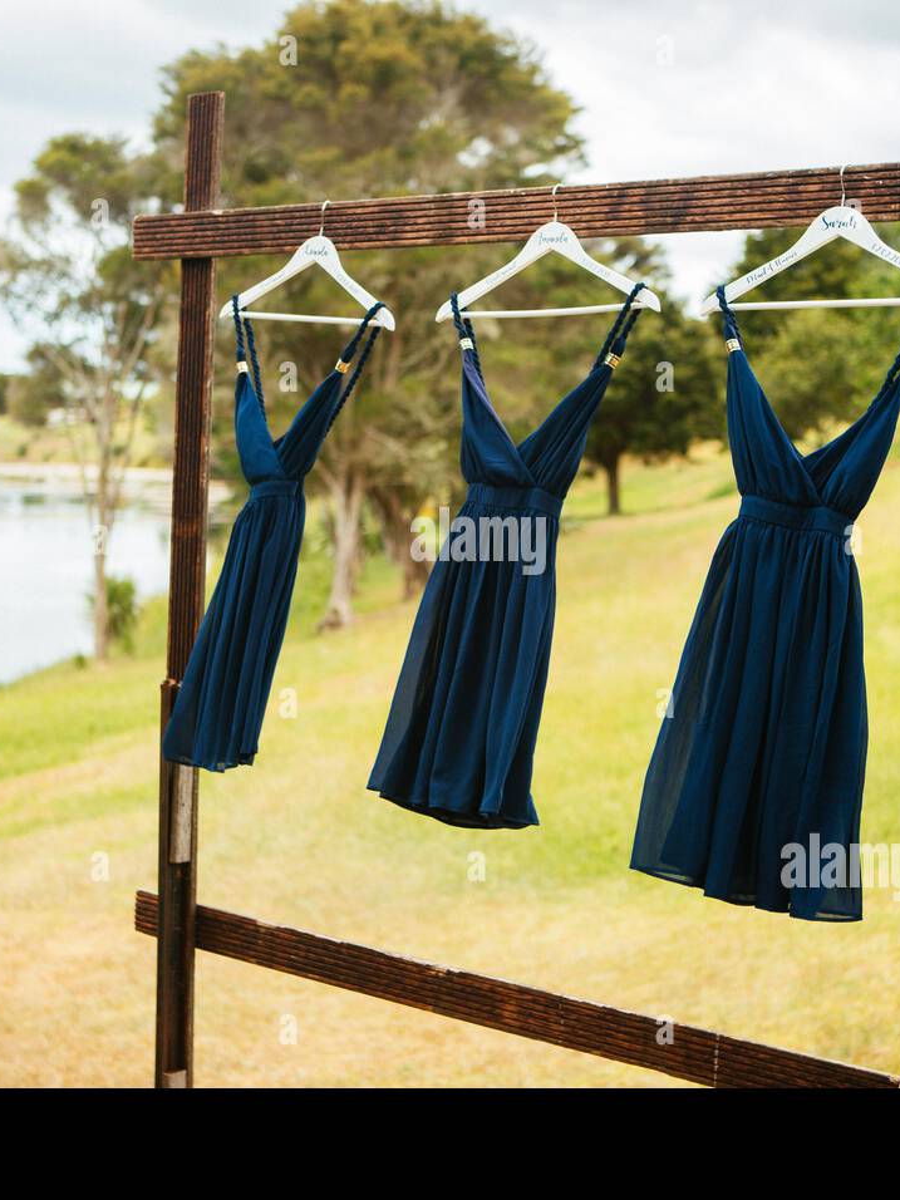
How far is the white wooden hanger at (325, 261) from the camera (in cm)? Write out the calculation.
Edge pixels: (219, 314), (393, 315)
Physical size ≈ 39.7 cm
Size in the image = √((393 − 219)² + (315 − 314)²) = 174 px
Focal length ≈ 1370 px
Depth = focal length × physical size / size in the image = 1370 × 39.7 / 174 = 312.6 cm
